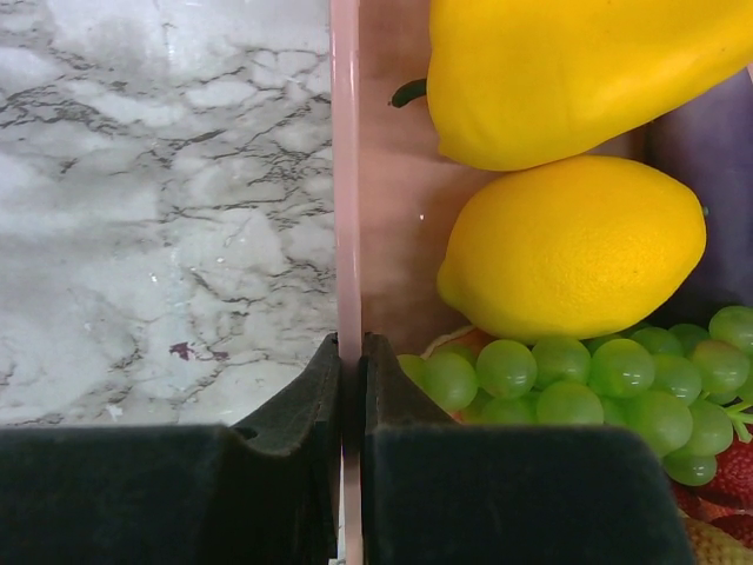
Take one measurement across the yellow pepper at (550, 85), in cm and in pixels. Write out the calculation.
Physical size ≈ 8.5 cm
Edges: (407, 85), (714, 85)
Apparent size = 714 − 407 = 307 px
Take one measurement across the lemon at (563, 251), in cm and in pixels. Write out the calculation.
Physical size ≈ 8.8 cm
Edges: (437, 281), (703, 219)
Apparent size = √((703 − 437)² + (281 − 219)²) = 273 px
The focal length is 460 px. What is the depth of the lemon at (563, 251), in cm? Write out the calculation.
Distance = focal length × physical size ÷ apparent size = 460 × 8.8 ÷ 273 = 14.8 cm
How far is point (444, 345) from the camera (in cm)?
16.1
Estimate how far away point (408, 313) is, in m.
0.196
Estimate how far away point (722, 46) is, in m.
0.103
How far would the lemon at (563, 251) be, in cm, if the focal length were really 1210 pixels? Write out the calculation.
Distance = focal length × physical size ÷ apparent size = 1210 × 8.8 ÷ 273 = 39.0 cm
